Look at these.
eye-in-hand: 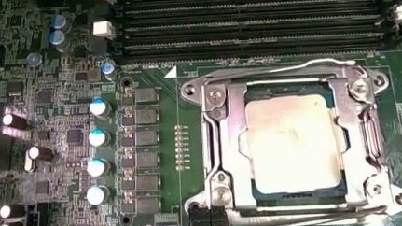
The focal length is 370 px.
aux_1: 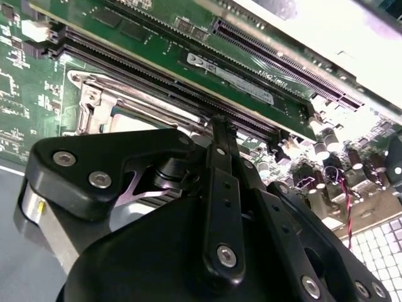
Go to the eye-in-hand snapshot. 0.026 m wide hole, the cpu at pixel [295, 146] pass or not no
